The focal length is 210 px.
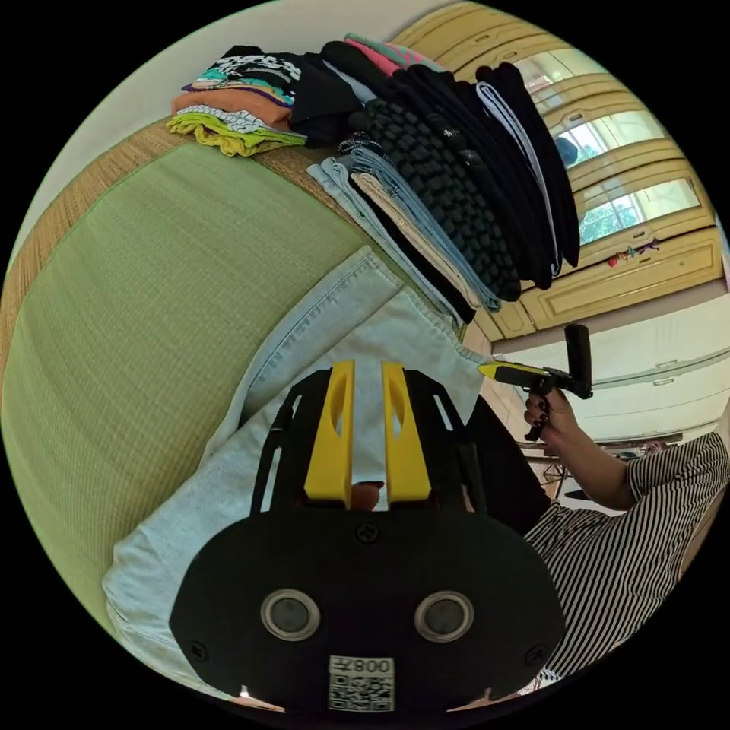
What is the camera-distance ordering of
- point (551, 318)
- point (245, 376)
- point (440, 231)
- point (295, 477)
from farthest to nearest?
point (551, 318) > point (440, 231) > point (245, 376) > point (295, 477)

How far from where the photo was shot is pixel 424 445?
7.7 centimetres

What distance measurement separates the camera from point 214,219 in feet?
0.675

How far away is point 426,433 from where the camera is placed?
0.081m

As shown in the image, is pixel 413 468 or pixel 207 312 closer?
pixel 413 468

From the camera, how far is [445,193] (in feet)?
0.775

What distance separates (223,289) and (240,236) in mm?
89

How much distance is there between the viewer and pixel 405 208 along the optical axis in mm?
280

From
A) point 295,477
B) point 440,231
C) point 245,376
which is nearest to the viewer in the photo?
point 295,477

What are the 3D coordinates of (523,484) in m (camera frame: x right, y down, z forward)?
(0.279, 0.202, 0.296)

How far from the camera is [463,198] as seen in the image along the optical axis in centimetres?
23.0

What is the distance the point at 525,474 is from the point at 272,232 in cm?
58.0

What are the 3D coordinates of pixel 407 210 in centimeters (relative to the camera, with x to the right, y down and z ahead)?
(6.1, -25.6, 28.0)

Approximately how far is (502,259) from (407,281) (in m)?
0.168

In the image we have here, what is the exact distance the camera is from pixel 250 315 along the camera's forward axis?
22.0cm

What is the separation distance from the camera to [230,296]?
210mm

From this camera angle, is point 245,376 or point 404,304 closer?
point 245,376

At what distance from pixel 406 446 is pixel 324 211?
0.389 m

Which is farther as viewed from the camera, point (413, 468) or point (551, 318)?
point (551, 318)

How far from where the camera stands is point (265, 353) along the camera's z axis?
0.690ft

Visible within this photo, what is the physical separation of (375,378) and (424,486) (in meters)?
0.196

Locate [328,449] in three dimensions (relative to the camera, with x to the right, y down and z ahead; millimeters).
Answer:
(-15, 28, 75)

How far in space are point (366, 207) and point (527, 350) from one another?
129.8cm
